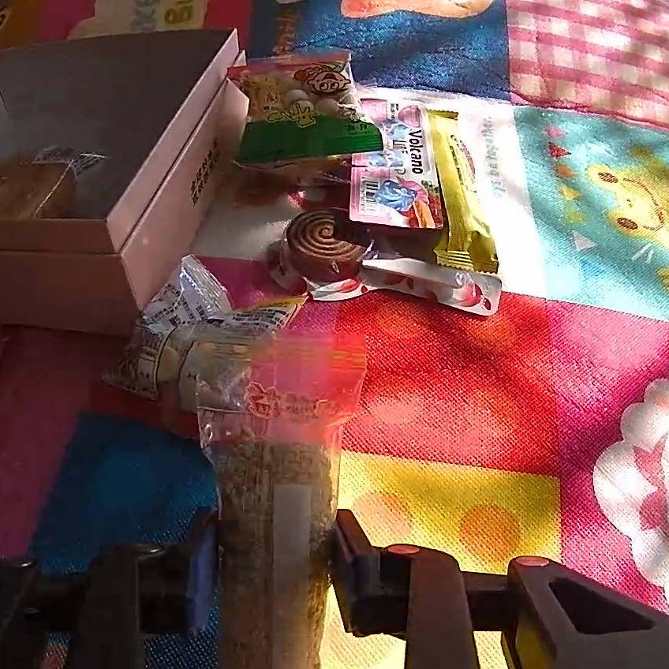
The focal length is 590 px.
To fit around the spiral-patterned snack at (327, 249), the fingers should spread 3.9 cm.
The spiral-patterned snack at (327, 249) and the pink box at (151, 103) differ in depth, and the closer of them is the spiral-patterned snack.
